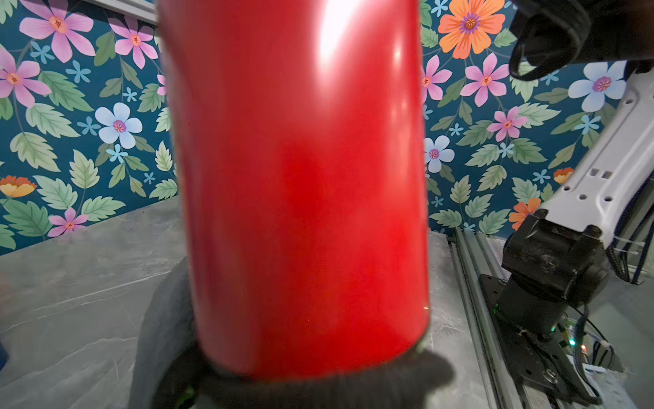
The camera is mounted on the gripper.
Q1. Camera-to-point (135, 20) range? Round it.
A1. 48 cm

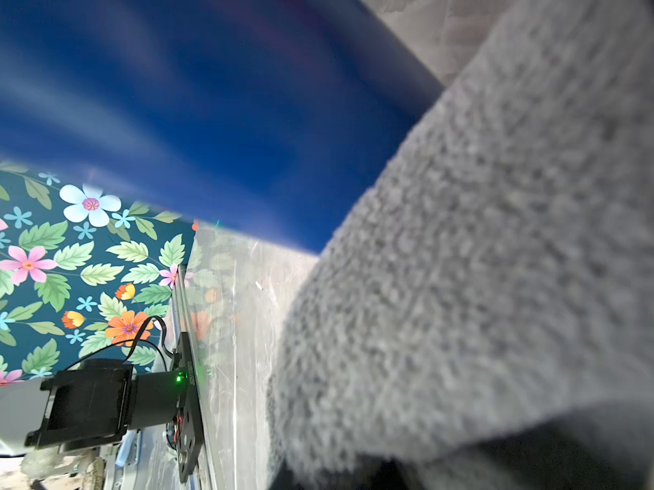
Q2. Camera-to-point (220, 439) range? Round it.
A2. 30 cm

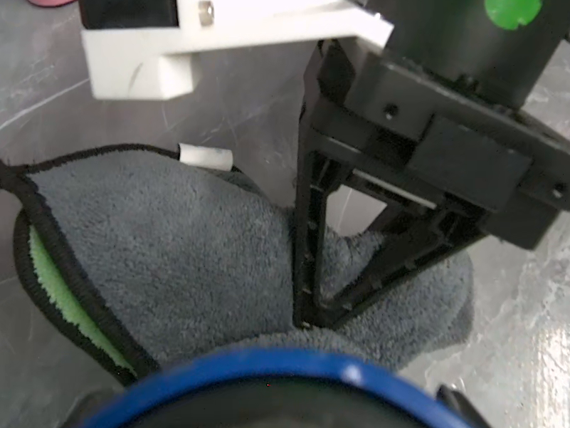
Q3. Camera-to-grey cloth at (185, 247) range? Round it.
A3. 17 cm

